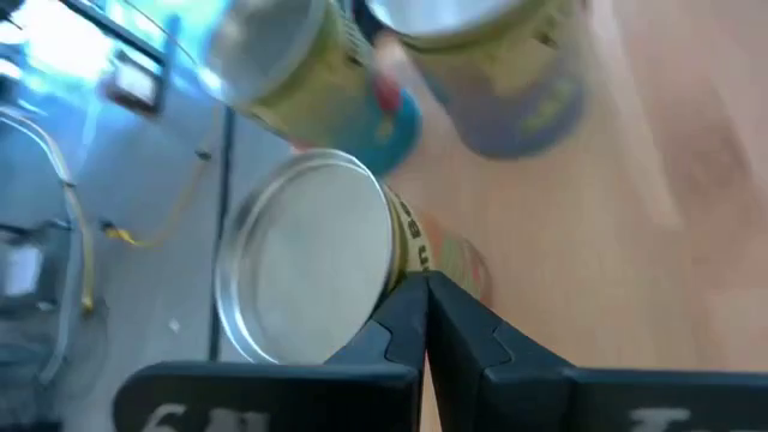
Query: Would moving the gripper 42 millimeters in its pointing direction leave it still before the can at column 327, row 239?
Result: no
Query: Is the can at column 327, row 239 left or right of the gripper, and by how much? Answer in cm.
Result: 3.1 centimeters left
